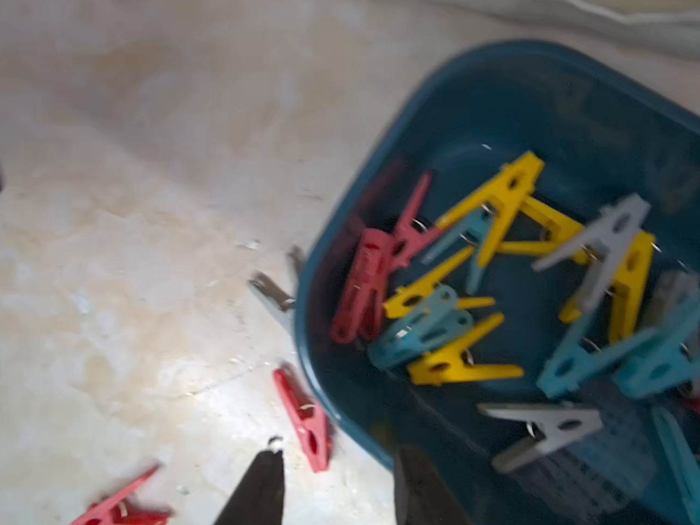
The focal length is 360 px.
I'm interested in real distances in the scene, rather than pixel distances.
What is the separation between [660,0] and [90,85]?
1.002ft

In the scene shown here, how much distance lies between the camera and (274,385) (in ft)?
0.695

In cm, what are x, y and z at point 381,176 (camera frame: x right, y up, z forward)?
(1.4, 3.6, 16.6)

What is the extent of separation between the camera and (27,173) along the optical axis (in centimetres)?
24.1

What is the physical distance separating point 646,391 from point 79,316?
316 mm

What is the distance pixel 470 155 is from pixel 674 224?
0.101 metres

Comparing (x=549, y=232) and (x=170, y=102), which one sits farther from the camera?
(x=170, y=102)

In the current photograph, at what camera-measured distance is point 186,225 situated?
0.226m

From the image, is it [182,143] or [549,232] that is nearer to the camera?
[549,232]

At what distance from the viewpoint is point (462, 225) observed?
196 mm

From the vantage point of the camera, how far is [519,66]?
15.9 centimetres

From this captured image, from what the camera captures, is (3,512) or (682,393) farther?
(3,512)

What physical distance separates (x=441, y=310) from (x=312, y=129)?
4.97 inches

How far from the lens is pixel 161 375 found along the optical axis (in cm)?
21.9

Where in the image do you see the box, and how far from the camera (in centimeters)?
[513,82], 16.6 centimeters

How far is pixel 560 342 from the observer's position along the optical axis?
196mm

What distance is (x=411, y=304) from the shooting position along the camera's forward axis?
198mm

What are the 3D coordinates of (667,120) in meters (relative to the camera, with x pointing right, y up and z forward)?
(0.121, 0.051, 0.146)
